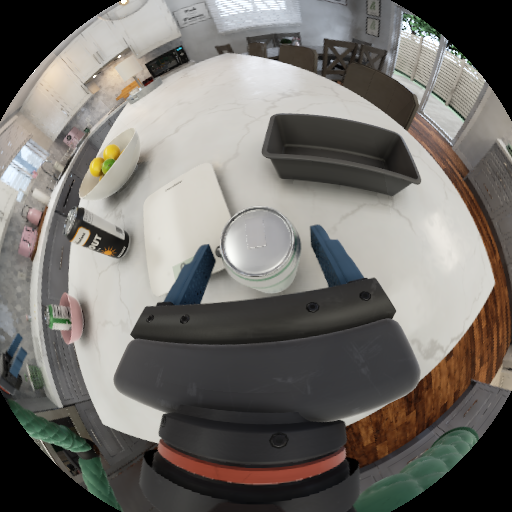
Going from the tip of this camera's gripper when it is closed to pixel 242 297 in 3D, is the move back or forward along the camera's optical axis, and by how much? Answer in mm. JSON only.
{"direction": "forward", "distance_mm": 84}

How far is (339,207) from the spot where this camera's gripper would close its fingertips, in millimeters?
170

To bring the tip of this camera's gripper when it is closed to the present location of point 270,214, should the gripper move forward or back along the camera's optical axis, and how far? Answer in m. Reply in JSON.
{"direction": "back", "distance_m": 0.023}

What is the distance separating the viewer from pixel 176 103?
0.503m

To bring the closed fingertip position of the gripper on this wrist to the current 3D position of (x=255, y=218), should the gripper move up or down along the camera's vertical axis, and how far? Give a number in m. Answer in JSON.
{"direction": "up", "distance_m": 0.018}

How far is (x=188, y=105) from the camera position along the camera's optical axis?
46.0 centimetres

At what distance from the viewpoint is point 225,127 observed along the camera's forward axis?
1.159 feet

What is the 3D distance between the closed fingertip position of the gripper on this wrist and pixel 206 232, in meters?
0.131

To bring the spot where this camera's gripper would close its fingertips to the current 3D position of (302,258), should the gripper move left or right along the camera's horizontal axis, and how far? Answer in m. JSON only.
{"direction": "right", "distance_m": 0.061}

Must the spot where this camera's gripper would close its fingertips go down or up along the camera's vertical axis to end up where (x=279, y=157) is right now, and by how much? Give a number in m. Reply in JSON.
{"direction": "up", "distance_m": 0.121}

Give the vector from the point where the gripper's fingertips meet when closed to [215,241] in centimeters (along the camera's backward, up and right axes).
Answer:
(-9.5, 1.1, -6.2)

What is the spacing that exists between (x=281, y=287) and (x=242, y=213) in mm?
82

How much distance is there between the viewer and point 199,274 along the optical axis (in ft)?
0.411

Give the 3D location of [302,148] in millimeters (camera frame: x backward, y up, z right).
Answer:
(-286, 209, 90)

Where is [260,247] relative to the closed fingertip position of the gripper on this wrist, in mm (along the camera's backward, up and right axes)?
(28, -4, 0)

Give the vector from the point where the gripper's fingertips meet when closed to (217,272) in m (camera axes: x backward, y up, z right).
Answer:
(-0.101, -0.035, -0.061)

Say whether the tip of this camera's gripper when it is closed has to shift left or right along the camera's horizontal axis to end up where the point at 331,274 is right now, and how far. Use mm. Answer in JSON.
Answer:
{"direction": "right", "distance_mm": 41}

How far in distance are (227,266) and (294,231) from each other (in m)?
0.057

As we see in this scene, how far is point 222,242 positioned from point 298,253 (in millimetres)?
58

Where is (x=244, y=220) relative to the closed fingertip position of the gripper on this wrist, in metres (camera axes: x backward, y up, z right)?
(0.020, 0.017, -0.012)
